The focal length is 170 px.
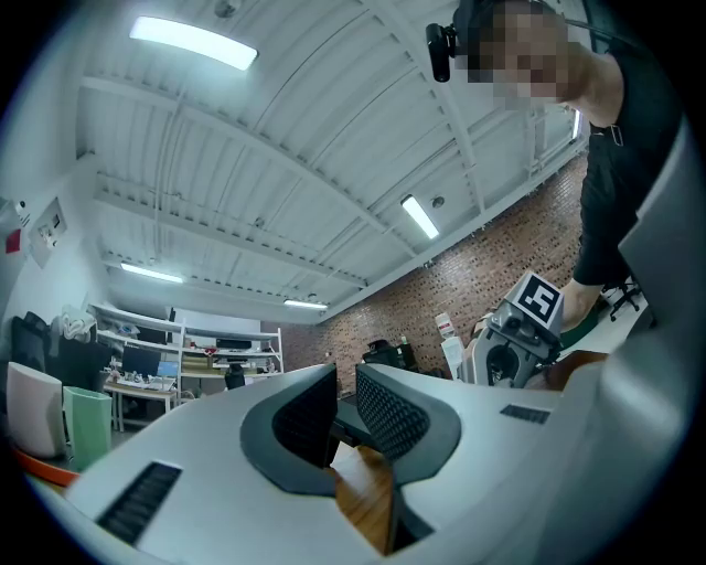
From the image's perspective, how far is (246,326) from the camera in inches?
175.33

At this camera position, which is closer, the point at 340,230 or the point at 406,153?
the point at 406,153

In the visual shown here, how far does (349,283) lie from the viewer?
4.06m

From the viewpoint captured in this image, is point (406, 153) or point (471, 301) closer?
point (406, 153)

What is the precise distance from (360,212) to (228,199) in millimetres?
1906

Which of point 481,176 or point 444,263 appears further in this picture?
point 444,263

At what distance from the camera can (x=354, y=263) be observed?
3651mm

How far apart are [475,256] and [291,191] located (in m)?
3.56

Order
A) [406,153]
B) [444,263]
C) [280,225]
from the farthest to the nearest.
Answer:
[444,263] → [280,225] → [406,153]

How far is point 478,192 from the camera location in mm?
2360

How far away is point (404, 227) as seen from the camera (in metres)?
2.99

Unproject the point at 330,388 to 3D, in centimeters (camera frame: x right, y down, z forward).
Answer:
(-1.4, 6.5, 9.1)

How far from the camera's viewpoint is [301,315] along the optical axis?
4951mm

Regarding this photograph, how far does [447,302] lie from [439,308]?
0.635 ft

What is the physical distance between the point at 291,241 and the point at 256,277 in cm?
135.1

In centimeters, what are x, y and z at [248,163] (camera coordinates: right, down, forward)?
(-125.6, -142.9, 156.5)

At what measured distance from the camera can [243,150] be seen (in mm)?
1414

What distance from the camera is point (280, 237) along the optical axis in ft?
8.72

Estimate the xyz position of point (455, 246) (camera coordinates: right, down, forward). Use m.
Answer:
(2.230, -0.775, 3.268)

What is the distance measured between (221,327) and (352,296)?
3.85 meters

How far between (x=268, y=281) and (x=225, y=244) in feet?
4.46

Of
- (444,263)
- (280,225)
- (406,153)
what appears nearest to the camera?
(406,153)

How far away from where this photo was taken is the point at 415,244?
346.3 centimetres
